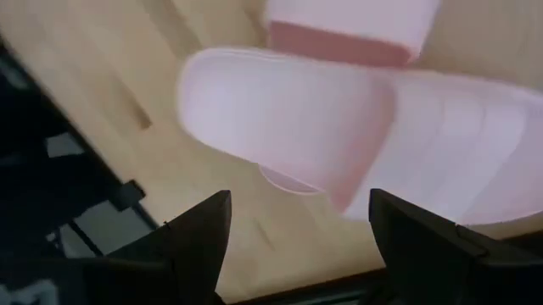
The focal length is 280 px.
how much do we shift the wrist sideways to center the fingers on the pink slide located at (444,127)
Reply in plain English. The lateral shift required before the jaws line up with the pink slide located at (444,127) is 7.9 centimetres to the right.
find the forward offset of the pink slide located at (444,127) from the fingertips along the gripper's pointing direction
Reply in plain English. Moving straight along its axis, the tool tip reaches the level of the pink slide located at (444,127) after 4.3 centimetres.
